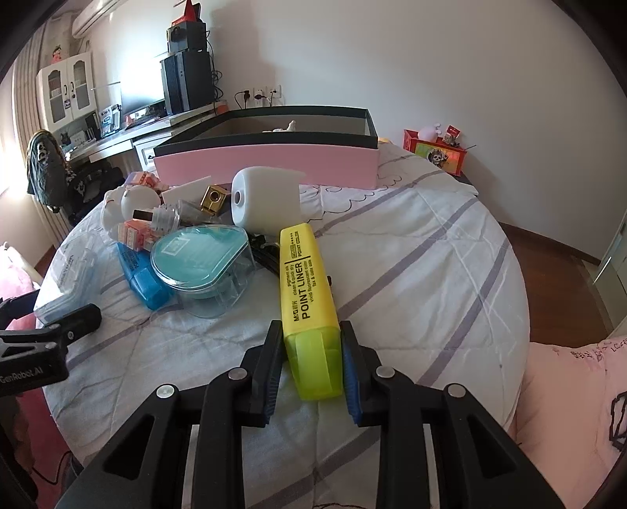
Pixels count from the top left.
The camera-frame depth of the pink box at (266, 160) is 9.6 inches.
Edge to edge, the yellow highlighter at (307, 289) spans 1.0 inches.
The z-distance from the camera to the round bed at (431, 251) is 6.6 inches.
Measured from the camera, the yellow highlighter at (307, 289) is 4.5 inches away.
